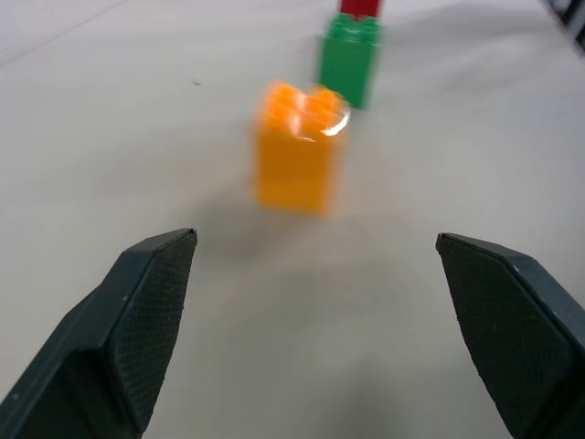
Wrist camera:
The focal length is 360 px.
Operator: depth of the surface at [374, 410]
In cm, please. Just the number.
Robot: 9.2
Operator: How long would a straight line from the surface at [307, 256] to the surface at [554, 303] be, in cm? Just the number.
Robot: 8.3
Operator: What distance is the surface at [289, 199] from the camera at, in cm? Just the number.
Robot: 15.5
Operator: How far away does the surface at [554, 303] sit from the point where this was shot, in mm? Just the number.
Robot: 63
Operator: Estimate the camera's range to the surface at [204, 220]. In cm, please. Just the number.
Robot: 14.6
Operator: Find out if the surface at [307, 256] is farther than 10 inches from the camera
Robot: No.
